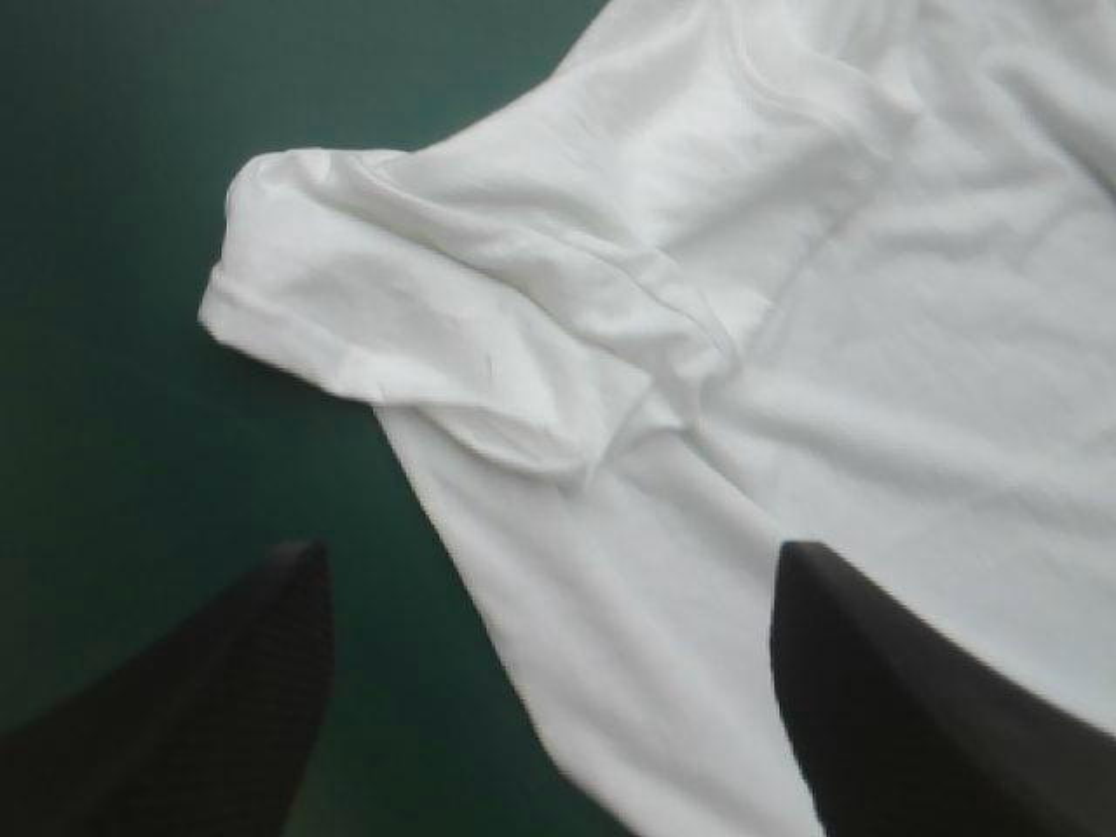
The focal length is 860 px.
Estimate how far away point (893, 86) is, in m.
0.335
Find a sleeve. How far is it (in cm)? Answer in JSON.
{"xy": [517, 279], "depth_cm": 31.2}
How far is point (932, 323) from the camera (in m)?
0.322
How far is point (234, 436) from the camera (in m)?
0.310
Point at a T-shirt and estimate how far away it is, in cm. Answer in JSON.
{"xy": [761, 283], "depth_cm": 31.7}
